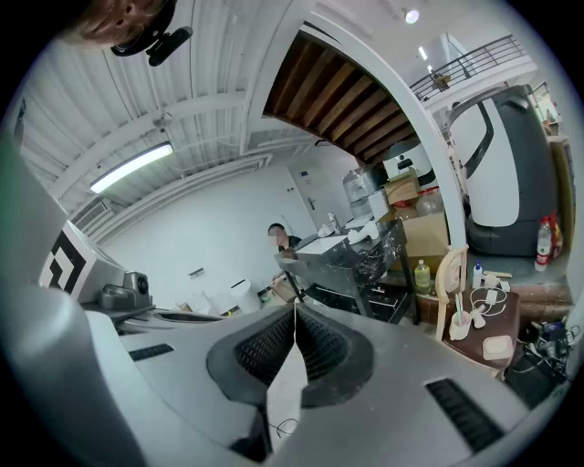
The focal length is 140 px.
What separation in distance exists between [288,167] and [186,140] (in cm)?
230.2

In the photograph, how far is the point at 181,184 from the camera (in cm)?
197.4

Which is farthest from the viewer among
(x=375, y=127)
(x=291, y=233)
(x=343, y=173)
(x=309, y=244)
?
(x=343, y=173)

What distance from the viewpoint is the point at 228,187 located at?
269.5cm

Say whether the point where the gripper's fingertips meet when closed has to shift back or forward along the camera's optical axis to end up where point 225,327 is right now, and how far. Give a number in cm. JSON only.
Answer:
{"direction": "back", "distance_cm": 4.5}

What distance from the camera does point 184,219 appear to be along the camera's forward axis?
2315 mm

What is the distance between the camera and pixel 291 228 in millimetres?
3091

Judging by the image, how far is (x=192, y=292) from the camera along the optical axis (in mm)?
2194

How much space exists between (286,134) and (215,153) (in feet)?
5.01

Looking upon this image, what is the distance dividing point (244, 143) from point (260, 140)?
63.4 centimetres

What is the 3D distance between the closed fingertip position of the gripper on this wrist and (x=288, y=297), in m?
2.15

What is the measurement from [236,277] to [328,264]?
245.4 cm

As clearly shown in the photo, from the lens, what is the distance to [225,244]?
255.1 centimetres

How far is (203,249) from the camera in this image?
2.39 metres

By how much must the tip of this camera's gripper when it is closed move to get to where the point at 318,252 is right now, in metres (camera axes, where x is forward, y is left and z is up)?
(0.724, -0.154, -0.057)

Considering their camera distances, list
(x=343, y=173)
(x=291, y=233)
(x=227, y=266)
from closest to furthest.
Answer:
1. (x=227, y=266)
2. (x=291, y=233)
3. (x=343, y=173)

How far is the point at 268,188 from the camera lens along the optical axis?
301.5cm

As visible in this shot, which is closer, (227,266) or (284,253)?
(284,253)

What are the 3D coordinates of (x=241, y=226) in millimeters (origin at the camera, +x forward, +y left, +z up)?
(2707, 1070, 154)

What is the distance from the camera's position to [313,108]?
160.7 cm

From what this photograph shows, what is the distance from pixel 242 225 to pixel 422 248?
2769 mm

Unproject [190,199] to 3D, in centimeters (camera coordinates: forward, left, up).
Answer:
(238.5, 211.2, 71.3)

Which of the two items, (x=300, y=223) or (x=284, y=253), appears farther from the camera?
(x=300, y=223)

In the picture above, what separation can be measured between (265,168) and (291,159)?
29.90 inches

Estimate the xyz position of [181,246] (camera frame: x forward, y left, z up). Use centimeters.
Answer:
(223.4, 218.3, -24.3)

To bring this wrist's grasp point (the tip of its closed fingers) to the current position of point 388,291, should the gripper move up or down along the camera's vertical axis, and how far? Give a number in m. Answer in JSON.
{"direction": "down", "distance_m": 0.357}

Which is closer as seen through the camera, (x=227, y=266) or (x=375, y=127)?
(x=375, y=127)
